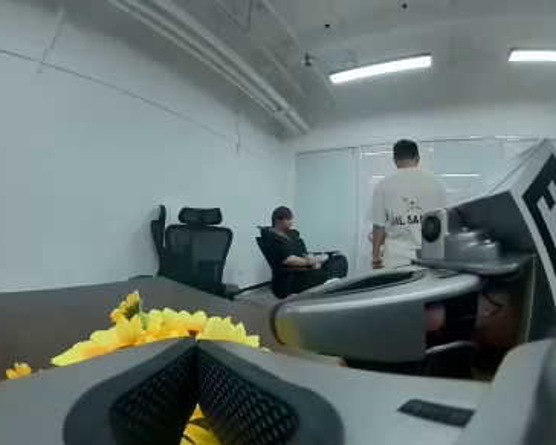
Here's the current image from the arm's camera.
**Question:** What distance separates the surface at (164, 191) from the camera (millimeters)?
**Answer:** Approximately 1875 millimeters

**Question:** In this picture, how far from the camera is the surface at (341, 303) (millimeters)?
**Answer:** Approximately 110 millimeters

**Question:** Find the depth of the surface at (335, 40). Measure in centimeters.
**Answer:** Approximately 253.6 centimeters

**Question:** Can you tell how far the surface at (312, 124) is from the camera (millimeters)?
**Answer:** Approximately 3721 millimeters

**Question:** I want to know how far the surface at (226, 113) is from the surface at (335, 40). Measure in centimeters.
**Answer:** Approximately 166.4 centimeters

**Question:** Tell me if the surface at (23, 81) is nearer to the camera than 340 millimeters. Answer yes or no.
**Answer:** No

